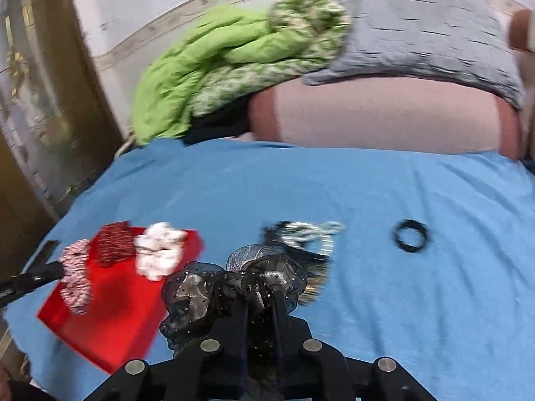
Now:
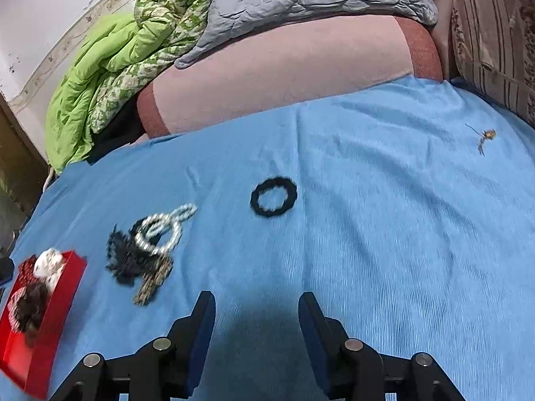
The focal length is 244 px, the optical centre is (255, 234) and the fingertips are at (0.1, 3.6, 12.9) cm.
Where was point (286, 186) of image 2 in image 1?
[420, 230]
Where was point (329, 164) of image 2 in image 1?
[445, 219]
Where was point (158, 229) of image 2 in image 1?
[307, 236]
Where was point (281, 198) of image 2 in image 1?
[418, 239]
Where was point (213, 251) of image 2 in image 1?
[366, 270]
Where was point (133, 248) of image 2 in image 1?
[282, 248]
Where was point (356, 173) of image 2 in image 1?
[463, 231]
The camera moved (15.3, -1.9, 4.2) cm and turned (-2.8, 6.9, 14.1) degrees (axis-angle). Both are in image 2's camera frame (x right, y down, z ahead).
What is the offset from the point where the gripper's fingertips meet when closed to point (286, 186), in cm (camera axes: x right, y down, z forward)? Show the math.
Match in image 1: (420, 230)
Lens distortion: too large to triangulate
Estimated depth ≈ 27.8 cm
Right of the camera = (x − centre x) × depth / focal length = (286 − 255) × 27.8 / 244 = 3.5 cm
Down from the camera = (y − centre y) × depth / focal length = (186 − 234) × 27.8 / 244 = -5.5 cm
From the fingertips = (right, down, depth) − fingertips = (3.5, -5.5, 27.8) − (0.1, 3.6, 12.9) = (3.4, -9.1, 14.9) cm
Would the fingertips close on that exact spot? no
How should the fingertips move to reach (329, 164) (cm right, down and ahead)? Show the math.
Match in image 1: (445, 219)
Lens distortion: too large to triangulate
Estimated depth ≈ 28.0 cm
Right of the camera ≈ 9.0 cm
Down from the camera ≈ -8.5 cm
From the fingertips = (right, down, depth) − fingertips = (9.0, -8.5, 28.0) − (0.1, 3.6, 12.9) = (8.9, -12.1, 15.1) cm
Would the fingertips close on that exact spot? no
